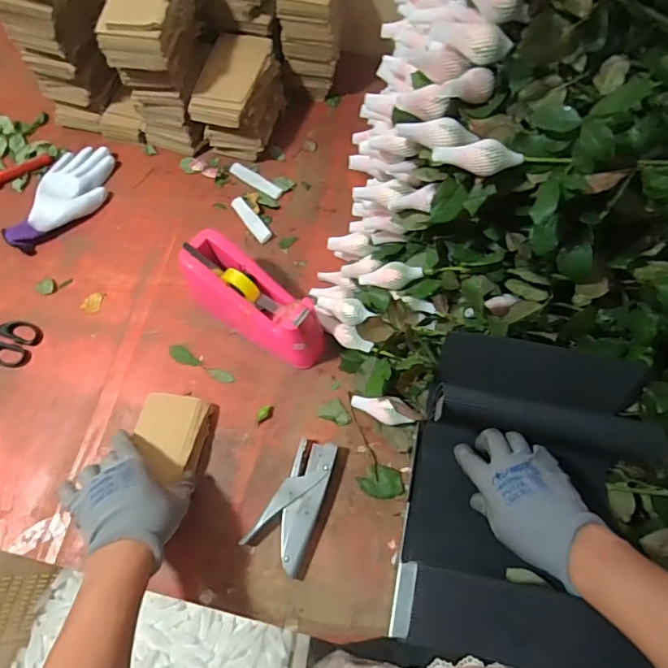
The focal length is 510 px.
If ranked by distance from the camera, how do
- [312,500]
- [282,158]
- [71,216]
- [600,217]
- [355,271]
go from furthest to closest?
[282,158] > [71,216] > [355,271] > [312,500] > [600,217]

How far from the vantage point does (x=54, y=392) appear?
0.666 metres

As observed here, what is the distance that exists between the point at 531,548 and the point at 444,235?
1.148ft

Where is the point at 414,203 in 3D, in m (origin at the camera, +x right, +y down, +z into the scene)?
(0.092, -0.149, 0.579)

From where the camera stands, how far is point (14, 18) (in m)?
0.678

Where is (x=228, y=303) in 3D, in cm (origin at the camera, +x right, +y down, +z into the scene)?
(-13.5, -3.9, 65.0)

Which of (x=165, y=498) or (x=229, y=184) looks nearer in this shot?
(x=165, y=498)

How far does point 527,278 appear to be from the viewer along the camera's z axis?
1.887ft

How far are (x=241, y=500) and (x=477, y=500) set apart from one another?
277mm

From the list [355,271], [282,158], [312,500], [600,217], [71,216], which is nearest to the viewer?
[600,217]

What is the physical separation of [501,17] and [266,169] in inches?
17.37

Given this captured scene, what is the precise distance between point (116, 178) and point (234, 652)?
1.013m

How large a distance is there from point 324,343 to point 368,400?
96mm

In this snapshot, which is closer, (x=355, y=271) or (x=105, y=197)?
(x=355, y=271)

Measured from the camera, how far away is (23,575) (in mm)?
1118

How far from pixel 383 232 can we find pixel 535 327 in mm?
230

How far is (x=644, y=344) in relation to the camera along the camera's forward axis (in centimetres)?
53.8

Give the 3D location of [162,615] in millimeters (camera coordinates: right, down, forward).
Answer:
(-385, 634, 1139)

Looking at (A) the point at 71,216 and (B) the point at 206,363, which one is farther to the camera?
(A) the point at 71,216

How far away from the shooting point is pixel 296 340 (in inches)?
24.22

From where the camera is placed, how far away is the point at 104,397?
0.668 m

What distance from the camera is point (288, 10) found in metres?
0.748

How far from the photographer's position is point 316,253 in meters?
0.764
